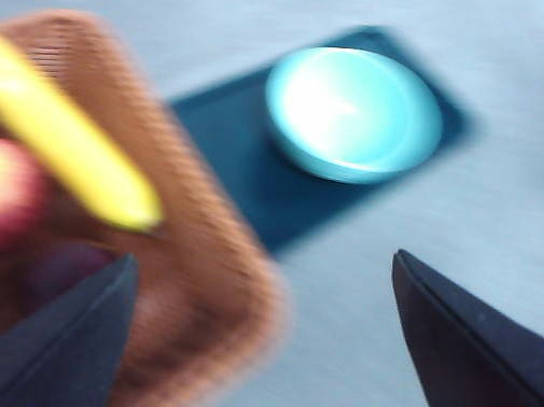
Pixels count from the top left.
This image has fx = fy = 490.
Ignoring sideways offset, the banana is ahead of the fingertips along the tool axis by twenty-one centimetres.
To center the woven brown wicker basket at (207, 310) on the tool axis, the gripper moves four centimetres left and thirteen centimetres down.
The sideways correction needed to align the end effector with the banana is sixteen centimetres left.
